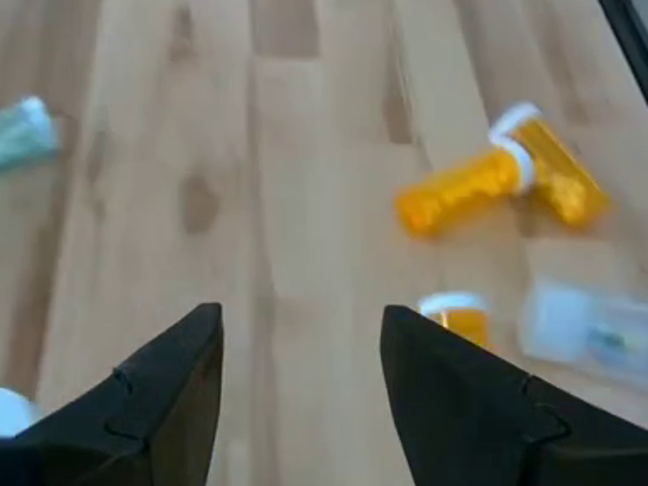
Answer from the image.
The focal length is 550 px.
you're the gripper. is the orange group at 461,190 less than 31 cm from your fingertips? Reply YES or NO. YES.
